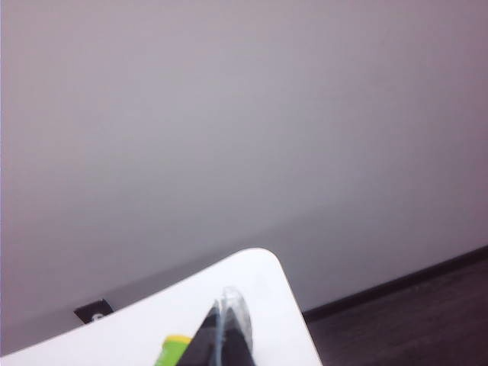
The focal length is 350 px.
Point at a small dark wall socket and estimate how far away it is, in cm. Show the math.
Pixel: (95, 310)
Endpoints: (78, 317), (109, 305)
Apparent size = √((109 - 78)² + (317 - 305)²) = 33 px
Physical size ≈ 9.2 cm
Distance = focal length · physical size / apparent size = 350 · 9.2 / 33 = 97.6 cm
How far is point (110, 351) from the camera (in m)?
0.464
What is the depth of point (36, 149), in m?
0.718
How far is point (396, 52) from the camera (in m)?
0.760
